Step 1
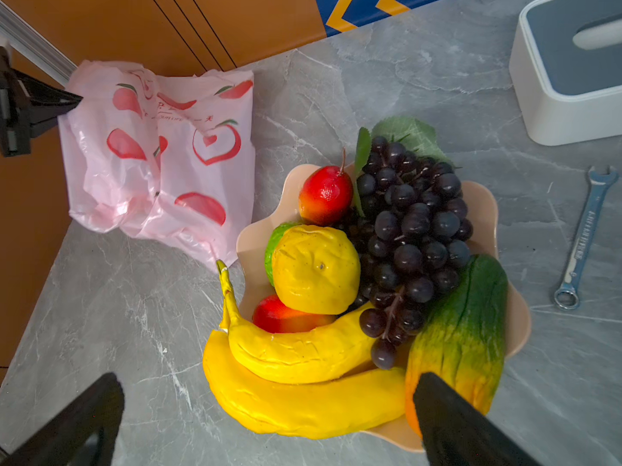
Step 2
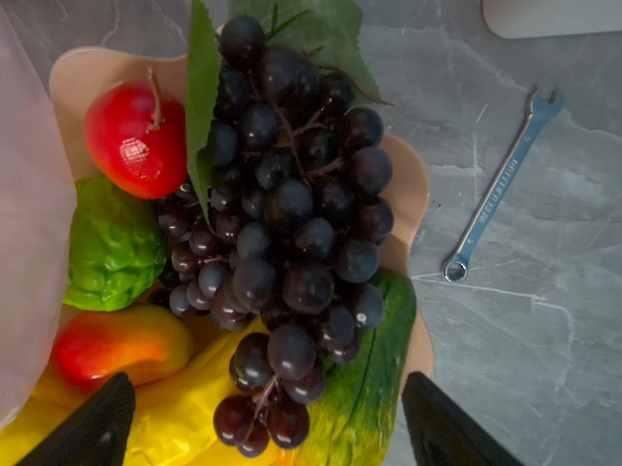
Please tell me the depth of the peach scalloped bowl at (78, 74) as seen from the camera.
13 centimetres
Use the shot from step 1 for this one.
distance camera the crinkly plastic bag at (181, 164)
36 centimetres
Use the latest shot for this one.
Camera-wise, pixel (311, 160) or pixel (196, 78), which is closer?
pixel (196, 78)
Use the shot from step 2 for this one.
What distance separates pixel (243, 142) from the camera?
12 centimetres
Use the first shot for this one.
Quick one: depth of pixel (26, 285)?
56 centimetres
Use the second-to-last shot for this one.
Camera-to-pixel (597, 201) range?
28 centimetres
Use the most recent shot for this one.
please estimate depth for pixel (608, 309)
23 centimetres
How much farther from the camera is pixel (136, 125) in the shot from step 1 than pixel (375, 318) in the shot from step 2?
23 centimetres
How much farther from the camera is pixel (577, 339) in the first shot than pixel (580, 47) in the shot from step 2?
6 centimetres
